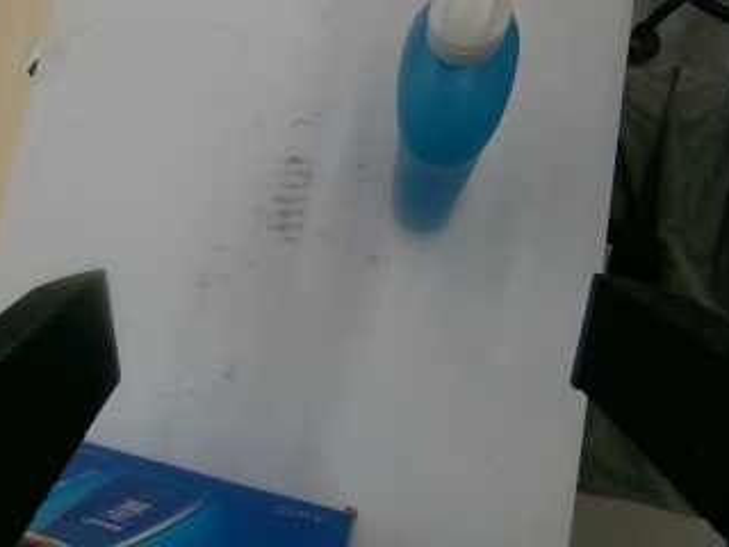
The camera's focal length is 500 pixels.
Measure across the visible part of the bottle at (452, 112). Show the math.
Physical size ≈ 4.8 cm
Edge pixels: (397, 102), (498, 122)
Size in the image = √((498 − 397)² + (122 − 102)²) = 103 px
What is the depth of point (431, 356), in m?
0.37
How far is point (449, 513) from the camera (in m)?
0.35
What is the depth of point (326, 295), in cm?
38.7
